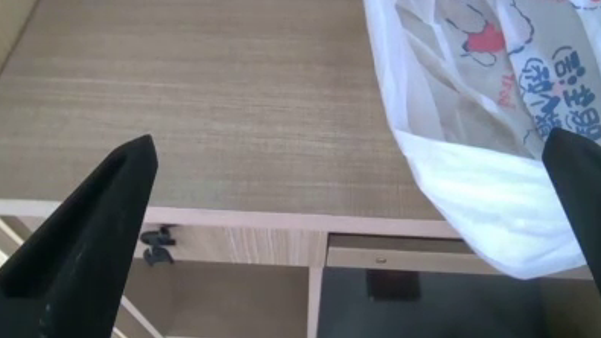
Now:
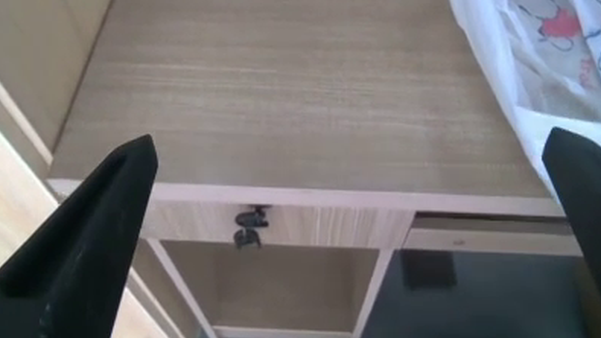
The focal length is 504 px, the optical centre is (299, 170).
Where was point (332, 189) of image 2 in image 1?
[229, 209]
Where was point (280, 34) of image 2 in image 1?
[199, 47]
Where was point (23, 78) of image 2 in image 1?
out of view
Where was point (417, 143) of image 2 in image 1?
[324, 162]
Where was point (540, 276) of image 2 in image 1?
[505, 288]
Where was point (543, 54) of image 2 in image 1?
[464, 69]
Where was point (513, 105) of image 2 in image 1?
[395, 128]
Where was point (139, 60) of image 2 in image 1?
[51, 73]
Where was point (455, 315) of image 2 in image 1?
[417, 327]
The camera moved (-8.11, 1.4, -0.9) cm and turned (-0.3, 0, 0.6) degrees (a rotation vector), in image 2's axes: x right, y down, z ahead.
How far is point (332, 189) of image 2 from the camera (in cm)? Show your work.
Match in image 1: (229, 209)
Lens distortion: small
Without the rotation = (229, 209) rotated by (0.3, 0, -0.6) degrees = (229, 207)
Parallax in x = 229 - 332 = -103 px
Pixels from centre = 229 - 299 = -70 px
Depth = (focal length × move right - pixels from centre × move ahead) / parallax = (504 × (-8.11) - (-70) × (-0.9)) / (-103) = (-4087.44 - 63) / (-103) = -4150.44 / (-103) = 40.3 cm
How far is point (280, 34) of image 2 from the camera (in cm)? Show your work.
Match in image 1: (199, 47)
Lens distortion: small
Without the rotation = (199, 47) rotated by (0.3, 0, -0.6) degrees = (198, 45)
Parallax in x = 198 - 280 = -82 px
Pixels from centre = 198 - 299 = -101 px
Depth = (focal length × move right - pixels from centre × move ahead) / parallax = (504 × (-8.11) - (-101) × (-0.9)) / (-82) = (-4087.44 - 90.9) / (-82) = -4178.34 / (-82) = 51.0 cm
